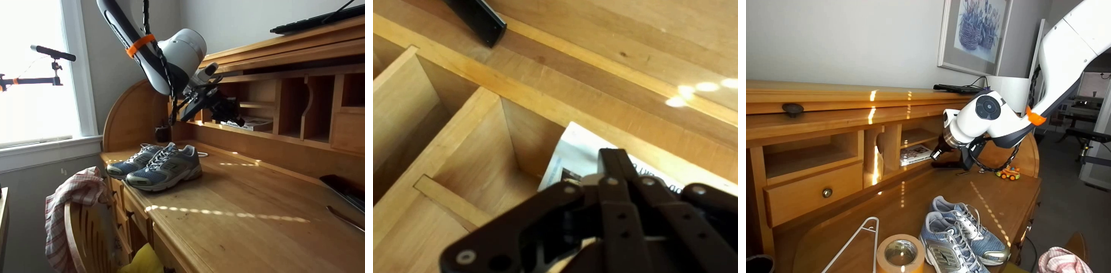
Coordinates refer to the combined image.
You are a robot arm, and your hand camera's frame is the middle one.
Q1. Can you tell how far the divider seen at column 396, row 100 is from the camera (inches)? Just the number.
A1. 9.6

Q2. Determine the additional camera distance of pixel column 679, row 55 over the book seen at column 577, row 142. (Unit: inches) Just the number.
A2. 5.1

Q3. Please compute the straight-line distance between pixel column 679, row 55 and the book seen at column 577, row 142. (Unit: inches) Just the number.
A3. 7.6

